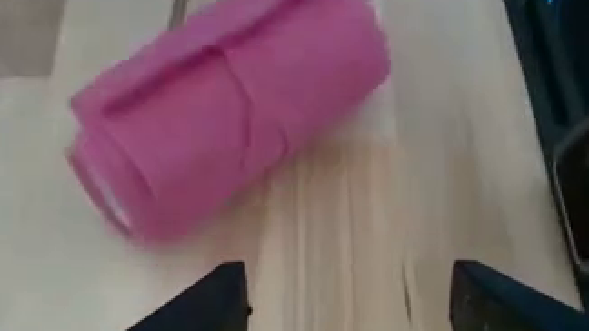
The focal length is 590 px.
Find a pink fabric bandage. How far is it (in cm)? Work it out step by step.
Position in the image: (240, 84)
Opposite edges: (186, 23), (276, 162)
Size in the image = √((276 − 186)² + (162 − 23)²) = 166 px
Physical size ≈ 5.3 cm
Distance from the camera = focal length × physical size ÷ size in the image = 590 × 5.3 ÷ 166 = 18.8 cm
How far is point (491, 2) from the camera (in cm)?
26.8
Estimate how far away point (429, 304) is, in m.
0.200
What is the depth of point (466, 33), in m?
0.259
